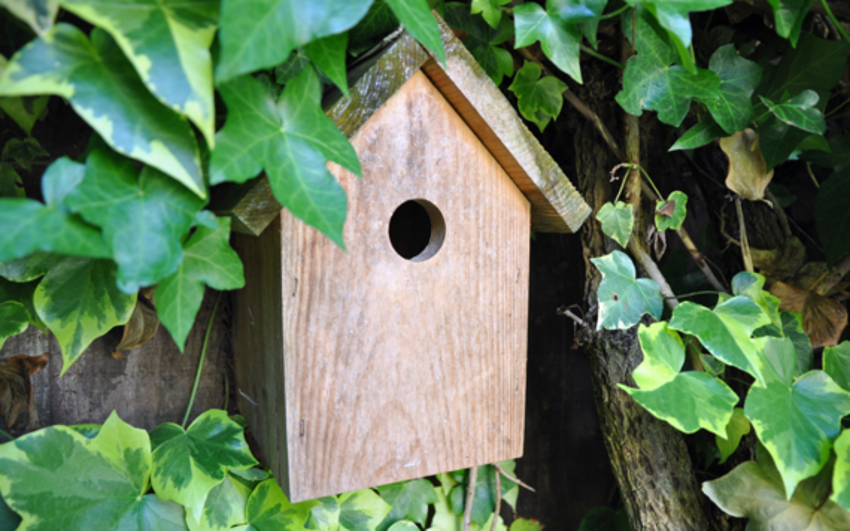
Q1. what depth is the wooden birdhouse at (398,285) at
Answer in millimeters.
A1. 374 millimeters

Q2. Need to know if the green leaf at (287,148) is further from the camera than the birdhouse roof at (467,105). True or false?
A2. false

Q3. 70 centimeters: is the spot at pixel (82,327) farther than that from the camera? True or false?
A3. false

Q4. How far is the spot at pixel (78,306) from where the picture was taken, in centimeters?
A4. 36.4 centimeters

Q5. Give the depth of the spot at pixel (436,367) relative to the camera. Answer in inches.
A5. 15.4 inches

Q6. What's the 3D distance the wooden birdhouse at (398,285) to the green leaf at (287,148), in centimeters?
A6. 11.1 centimeters

